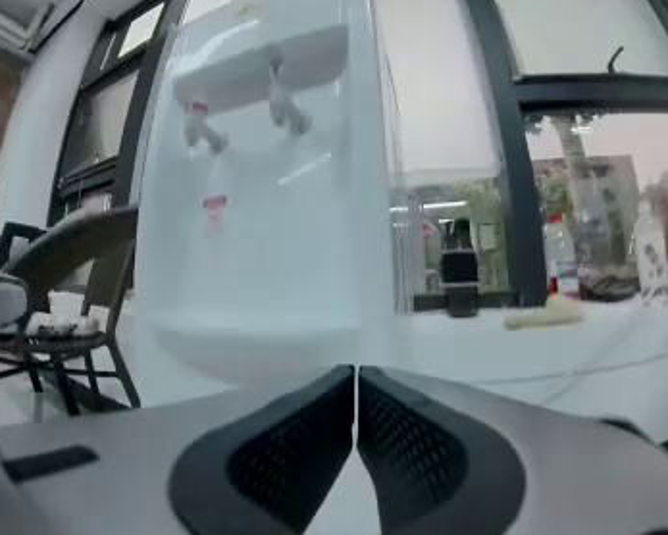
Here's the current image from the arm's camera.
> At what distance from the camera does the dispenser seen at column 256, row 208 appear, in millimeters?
roughly 291 millimeters
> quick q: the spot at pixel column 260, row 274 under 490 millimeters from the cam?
yes
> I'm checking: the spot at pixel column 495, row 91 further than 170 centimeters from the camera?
no
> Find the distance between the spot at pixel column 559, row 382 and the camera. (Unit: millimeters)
roughly 431 millimeters
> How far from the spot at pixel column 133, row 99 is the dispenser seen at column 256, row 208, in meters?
roughly 1.640 meters
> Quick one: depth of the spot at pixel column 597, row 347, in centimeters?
roughly 40.8 centimeters
